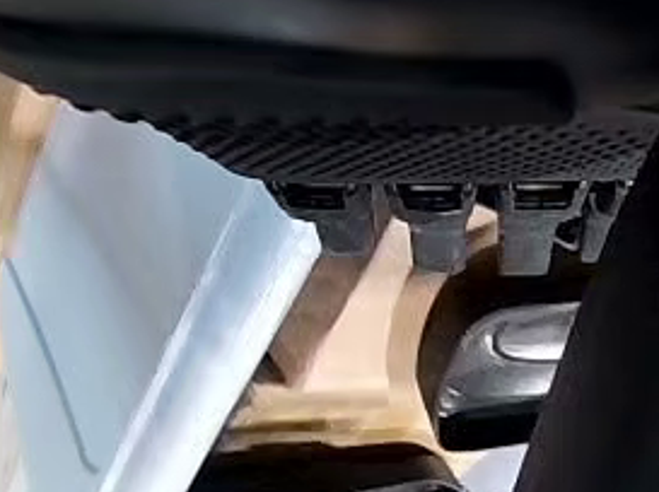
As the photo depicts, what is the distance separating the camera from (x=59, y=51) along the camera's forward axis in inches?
2.59

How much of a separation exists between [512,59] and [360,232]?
0.275 feet

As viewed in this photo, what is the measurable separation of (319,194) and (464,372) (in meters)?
0.295

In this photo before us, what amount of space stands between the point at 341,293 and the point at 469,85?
0.322m

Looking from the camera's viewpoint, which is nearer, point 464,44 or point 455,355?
point 464,44

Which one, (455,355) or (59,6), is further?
(455,355)

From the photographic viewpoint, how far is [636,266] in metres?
0.055

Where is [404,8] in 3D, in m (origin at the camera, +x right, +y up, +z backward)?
(0.006, 0.017, -0.054)

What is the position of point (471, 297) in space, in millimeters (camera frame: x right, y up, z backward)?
(74, -27, -380)

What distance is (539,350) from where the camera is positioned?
15.31 inches

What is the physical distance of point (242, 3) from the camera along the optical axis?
2.24 inches

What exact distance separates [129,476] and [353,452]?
184mm

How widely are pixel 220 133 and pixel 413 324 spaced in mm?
329

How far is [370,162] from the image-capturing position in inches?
3.32

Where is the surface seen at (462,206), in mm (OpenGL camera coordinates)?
(23, 7, -129)

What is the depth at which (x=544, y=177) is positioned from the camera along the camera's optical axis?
0.088 metres

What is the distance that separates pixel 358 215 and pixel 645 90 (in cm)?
7.9

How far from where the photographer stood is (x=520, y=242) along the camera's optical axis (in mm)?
131

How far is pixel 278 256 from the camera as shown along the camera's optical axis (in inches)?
9.83

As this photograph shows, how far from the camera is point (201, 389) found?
0.287 m
